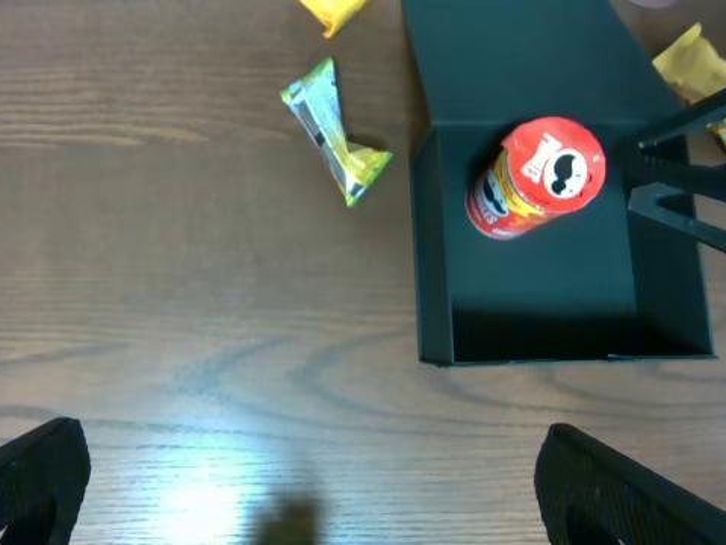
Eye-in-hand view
In the photo, does the yellow packet located at (693, 68) lie right or left of the box located at (575, 292)?
Answer: right
Is the red-topped chip can located at (542, 182) sitting left or right of the yellow packet located at (693, 68) in the photo?
Answer: left
Hey, quick question: would the red-topped chip can located at (542, 182) be too wide for the gripper if the fingers open to 0.048m?
Answer: yep
Is the red-topped chip can located at (542, 182) down or up from the yellow packet located at (693, 68) as it appears in the image?
Answer: down
In the photo, compared with the box located at (575, 292), is the yellow packet located at (693, 68) down or up?
Answer: up
